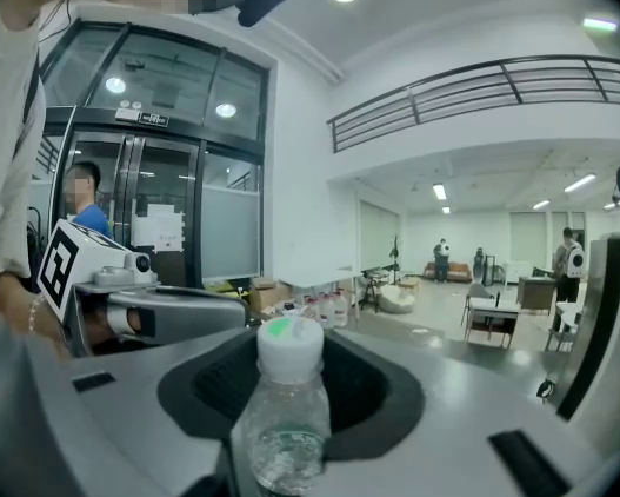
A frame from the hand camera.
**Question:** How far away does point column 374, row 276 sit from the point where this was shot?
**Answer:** 4.3 m.

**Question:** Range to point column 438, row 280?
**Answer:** 6.0 m.

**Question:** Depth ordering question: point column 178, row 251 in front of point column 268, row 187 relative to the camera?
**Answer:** Yes.

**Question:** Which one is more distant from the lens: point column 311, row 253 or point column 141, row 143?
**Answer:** Point column 311, row 253.

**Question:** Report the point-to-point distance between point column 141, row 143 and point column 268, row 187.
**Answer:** 1.7 m.

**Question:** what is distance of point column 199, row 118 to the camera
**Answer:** 1.8 m.

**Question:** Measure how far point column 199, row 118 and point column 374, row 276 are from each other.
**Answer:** 4.7 m.

